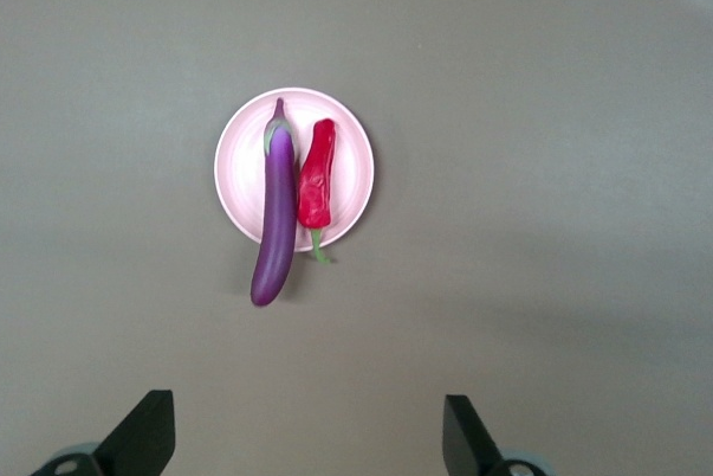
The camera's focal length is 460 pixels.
To line the gripper up with the eggplant located at x=280, y=192, it should move 0.058 meters left and 0.094 meters up.
Distance from the fingertips to the red chili pepper located at x=315, y=218: 0.395 meters.
Measured along the approach axis, the fingertips are short of the eggplant located at x=280, y=192 by 0.385 meters.
